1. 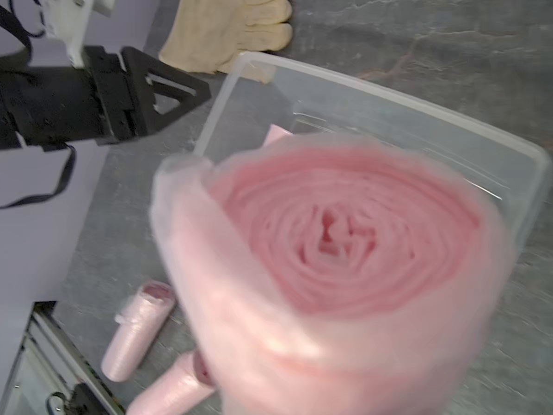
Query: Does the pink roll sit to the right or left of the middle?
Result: Left
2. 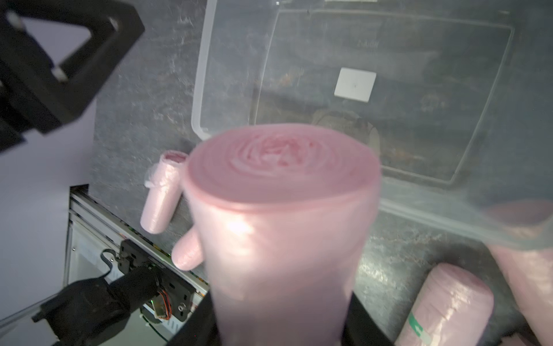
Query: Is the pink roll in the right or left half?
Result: Right
